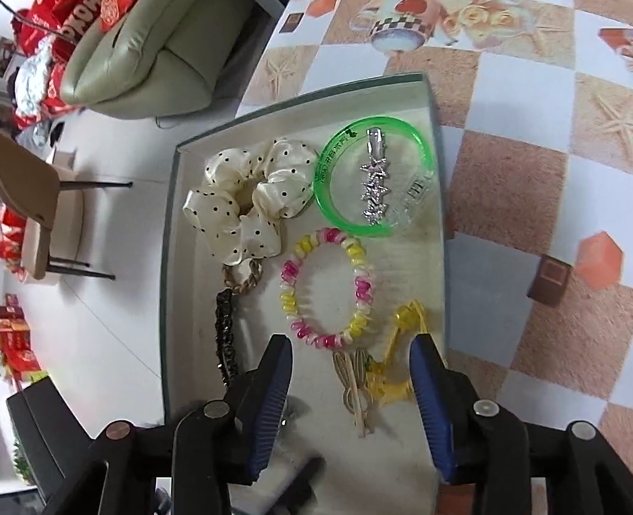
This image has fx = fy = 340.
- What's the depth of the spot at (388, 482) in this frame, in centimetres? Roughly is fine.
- about 18 centimetres
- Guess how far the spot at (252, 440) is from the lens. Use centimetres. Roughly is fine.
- about 7 centimetres
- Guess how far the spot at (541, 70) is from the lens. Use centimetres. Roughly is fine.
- about 16 centimetres
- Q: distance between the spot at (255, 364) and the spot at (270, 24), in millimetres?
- about 1305 millimetres
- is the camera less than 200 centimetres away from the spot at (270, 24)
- yes
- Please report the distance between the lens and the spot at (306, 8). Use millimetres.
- about 264 millimetres
